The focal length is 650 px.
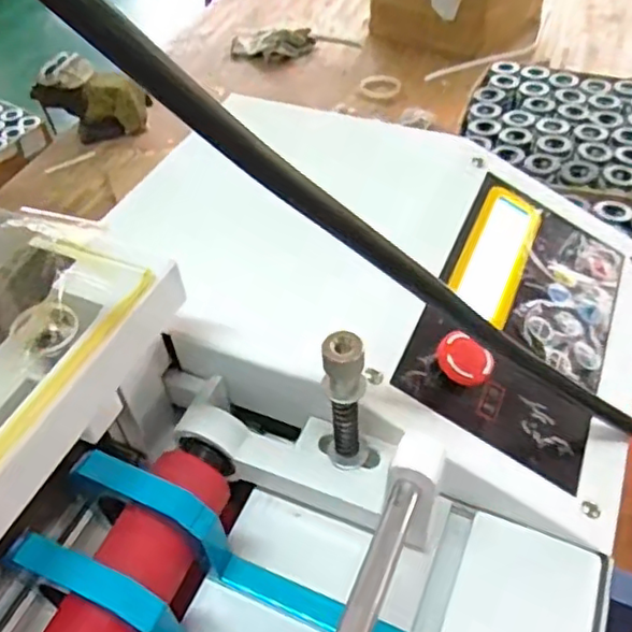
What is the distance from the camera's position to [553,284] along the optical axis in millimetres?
322

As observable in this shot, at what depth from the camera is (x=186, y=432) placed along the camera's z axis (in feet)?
0.87

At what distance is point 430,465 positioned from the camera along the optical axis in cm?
21.5

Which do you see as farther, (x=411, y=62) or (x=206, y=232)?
(x=411, y=62)

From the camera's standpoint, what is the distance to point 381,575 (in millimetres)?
197

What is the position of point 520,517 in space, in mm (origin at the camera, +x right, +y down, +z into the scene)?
(80, 79, 255)

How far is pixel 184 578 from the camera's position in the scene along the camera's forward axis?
24.3cm

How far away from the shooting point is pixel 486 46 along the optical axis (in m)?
1.46

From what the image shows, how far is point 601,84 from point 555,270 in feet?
2.75

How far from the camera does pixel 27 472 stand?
189mm

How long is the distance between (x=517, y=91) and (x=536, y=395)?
858 mm

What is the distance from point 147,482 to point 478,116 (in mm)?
876

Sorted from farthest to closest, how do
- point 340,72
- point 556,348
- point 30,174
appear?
point 340,72
point 30,174
point 556,348

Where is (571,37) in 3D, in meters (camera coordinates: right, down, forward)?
(0.603, -0.658, 1.538)

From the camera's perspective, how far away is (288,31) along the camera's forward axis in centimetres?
155.9

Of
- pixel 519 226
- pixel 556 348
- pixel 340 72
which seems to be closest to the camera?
pixel 556 348

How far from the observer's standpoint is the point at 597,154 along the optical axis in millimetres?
883

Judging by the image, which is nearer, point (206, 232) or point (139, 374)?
point (139, 374)

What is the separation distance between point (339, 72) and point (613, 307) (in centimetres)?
127.5

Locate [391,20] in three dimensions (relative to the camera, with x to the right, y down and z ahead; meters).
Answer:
(0.181, -0.704, 1.556)

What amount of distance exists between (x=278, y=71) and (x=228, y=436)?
1.38m

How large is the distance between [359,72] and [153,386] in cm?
134.6
